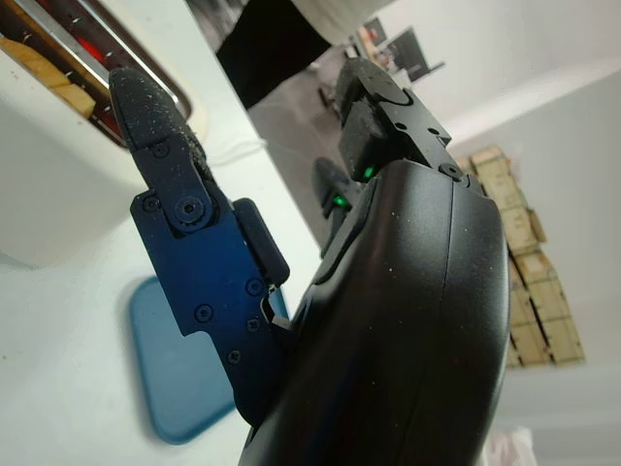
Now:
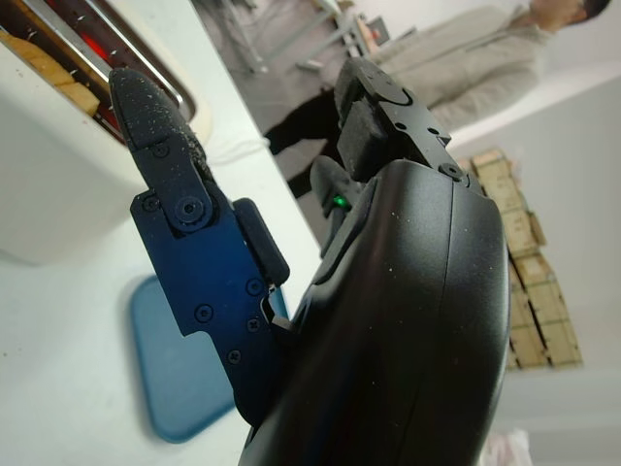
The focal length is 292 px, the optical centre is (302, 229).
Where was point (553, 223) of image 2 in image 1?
[553, 220]
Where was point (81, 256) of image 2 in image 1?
[80, 259]
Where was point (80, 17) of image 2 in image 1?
[74, 20]
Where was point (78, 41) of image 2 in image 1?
[72, 43]
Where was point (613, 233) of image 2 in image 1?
[613, 229]
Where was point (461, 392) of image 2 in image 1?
on the gripper
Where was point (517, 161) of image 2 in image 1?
[516, 159]
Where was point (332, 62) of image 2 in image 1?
[330, 63]
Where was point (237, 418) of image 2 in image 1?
[237, 419]
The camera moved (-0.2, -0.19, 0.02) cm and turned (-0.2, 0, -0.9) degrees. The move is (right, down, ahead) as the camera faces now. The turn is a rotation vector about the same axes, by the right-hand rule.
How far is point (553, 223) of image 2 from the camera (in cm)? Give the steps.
In image 1: (553, 220)
Lens distortion: small
Corrected for the turn = (553, 220) rotated by (0.2, 0, 0.9) degrees = (553, 223)
Parallax in x = 553 − 553 = 0 px, too small to triangulate
Depth by eye ≈ 250.4 cm
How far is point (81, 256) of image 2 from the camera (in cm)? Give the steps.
In image 1: (80, 259)
Lens distortion: small
Corrected for the turn = (80, 259) rotated by (0.2, 0, 0.9) degrees = (80, 254)
Parallax in y = 254 − 256 = -2 px, too small to triangulate
Depth by eye ≈ 26.6 cm
